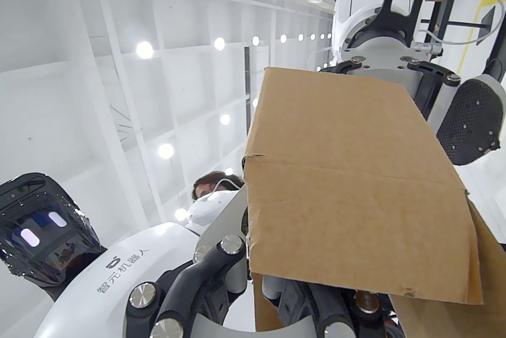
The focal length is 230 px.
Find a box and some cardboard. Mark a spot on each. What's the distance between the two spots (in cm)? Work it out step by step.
Box: at (332, 145), depth ≈ 8.0 cm
Cardboard: at (360, 194), depth ≈ 7.0 cm
Gap across the image ≈ 1.8 cm
Depth gap = 8.0 − 7.0 = 1.0 cm
Distance = √(gap across the image² + depth gap²) = √(1.8² + 1.0²) = 2.1 cm
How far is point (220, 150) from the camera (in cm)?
536.5
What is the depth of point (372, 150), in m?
0.078
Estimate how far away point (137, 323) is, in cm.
6.9
